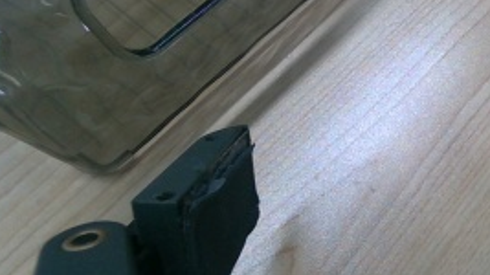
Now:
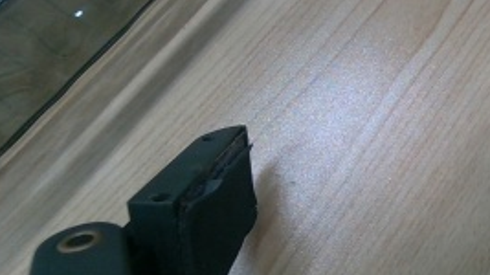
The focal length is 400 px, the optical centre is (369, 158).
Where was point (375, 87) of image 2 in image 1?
[442, 118]
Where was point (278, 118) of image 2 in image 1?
[361, 136]
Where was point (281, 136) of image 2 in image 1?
[364, 151]
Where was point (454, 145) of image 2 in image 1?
out of view
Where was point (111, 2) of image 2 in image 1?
[239, 33]
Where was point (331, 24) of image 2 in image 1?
[407, 64]
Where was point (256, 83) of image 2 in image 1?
[344, 106]
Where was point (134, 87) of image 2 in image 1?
[245, 101]
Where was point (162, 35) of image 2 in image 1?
[269, 62]
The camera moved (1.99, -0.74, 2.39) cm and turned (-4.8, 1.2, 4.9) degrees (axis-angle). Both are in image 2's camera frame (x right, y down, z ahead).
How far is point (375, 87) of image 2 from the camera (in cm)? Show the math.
Same point in image 1: (442, 118)
Lens distortion: small
Without the rotation = (442, 118) rotated by (4.8, -1.2, -4.9) degrees = (429, 78)
Parallax in x = 429 - 375 = 54 px
Pixels from centre = 429 - 369 = 60 px
Depth = (focal length × move right - pixels from centre × move ahead) / parallax = (400 × 1.99 - 60 × 2.39) / 54 = (796 - 143.4) / 54 = 652.6 / 54 = 12.1 cm
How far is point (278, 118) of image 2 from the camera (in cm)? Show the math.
Same point in image 1: (361, 136)
Lens distortion: small
Without the rotation = (361, 136) rotated by (4.8, -1.2, -4.9) degrees = (349, 103)
Parallax in x = 349 - 278 = 71 px
Pixels from centre = 349 - 369 = -20 px
Depth = (focal length × move right - pixels from centre × move ahead) / parallax = (400 × 1.99 - (-20) × 2.39) / 71 = (796 - (-47.8)) / 71 = 843.8 / 71 = 11.9 cm
